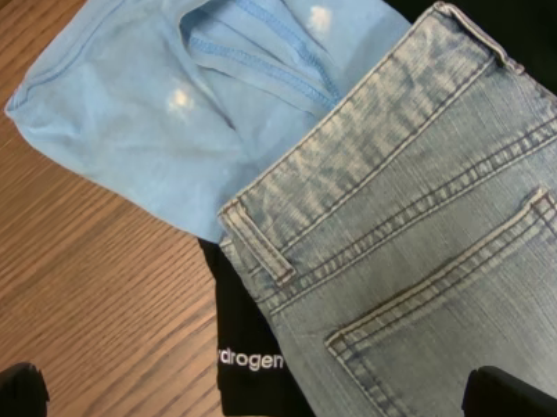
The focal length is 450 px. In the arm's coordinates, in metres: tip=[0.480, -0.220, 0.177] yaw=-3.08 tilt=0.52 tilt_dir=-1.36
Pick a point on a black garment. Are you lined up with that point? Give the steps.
Black garment: at (259, 388)
Going straight down, the gripper lands at: (278, 314)
Offset right in the image ≈ -0.011 m
Offset up in the image ≈ -0.044 m
Image right, in the arm's axes = (cos(yaw), sin(yaw)) = (cos(-3.08), sin(-3.08)) = (-0.998, -0.062)
Image up, in the arm's axes = (-sin(yaw), cos(yaw)) = (0.062, -0.998)
Move = offset right * image right + offset up * image up = -0.011 * (-0.998, -0.062) + (-0.044) * (0.062, -0.998) = (0.008, 0.045) m
New position = tip + move = (0.480, -0.220) + (0.008, 0.045) = (0.488, -0.175) m
Length of the move = sqrt(0.008^2 + 0.045^2) = 0.046 m
Lined up (within 0.02 m)? 0.046 >= 0.02, so no
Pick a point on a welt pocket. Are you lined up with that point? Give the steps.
Welt pocket: at (521, 309)
Going straight down, the gripper lands at: (278, 314)
Offset right in the image ≈ 0.121 m
Offset up in the image ≈ 0.006 m
Image right, in the arm's axes = (cos(yaw), sin(yaw)) = (cos(-3.08), sin(-3.08)) = (-0.998, -0.062)
Image up, in the arm's axes = (-sin(yaw), cos(yaw)) = (0.062, -0.998)
Move = offset right * image right + offset up * image up = 0.121 * (-0.998, -0.062) + 0.006 * (0.062, -0.998) = (-0.120, -0.013) m
New position = tip + move = (0.480, -0.220) + (-0.120, -0.013) = (0.360, -0.233) m
Length of the move = sqrt((-0.120)^2 + (-0.013)^2) = 0.121 m
Lined up (within 0.02 m)? 0.121 >= 0.02, so no
